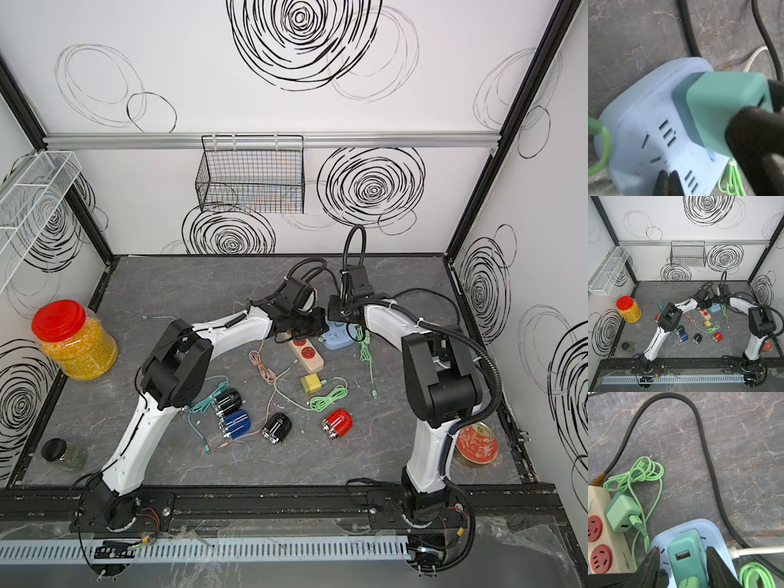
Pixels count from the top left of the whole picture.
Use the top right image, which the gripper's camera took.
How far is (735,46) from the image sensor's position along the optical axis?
0.680ft

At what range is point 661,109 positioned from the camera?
3.76 inches

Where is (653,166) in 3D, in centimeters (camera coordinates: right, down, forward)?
(-1.9, 3.6, 9.5)

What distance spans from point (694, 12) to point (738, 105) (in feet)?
0.371

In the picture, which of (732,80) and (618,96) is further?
(618,96)

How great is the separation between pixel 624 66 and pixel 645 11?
42mm

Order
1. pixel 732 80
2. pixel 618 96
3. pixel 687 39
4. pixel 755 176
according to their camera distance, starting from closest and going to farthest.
pixel 755 176 → pixel 732 80 → pixel 618 96 → pixel 687 39

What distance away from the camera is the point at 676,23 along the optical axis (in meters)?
0.137

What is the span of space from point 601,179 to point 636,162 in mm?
37

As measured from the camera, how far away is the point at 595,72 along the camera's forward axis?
3.75 inches

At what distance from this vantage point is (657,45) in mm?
126

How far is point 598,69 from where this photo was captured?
0.096 metres

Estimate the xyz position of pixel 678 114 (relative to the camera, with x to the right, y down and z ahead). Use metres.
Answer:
(-0.005, 0.009, 0.105)

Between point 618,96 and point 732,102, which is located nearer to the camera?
point 732,102

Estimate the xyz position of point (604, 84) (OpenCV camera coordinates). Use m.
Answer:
(-0.052, -0.008, 0.100)

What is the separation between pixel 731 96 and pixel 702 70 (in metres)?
0.048

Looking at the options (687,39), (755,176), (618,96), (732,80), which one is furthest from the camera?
(687,39)

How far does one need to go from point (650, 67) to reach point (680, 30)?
44mm

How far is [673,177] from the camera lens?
8.9cm

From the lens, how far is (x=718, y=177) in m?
0.146

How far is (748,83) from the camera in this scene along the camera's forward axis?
7.7 cm

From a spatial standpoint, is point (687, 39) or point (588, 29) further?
point (687, 39)
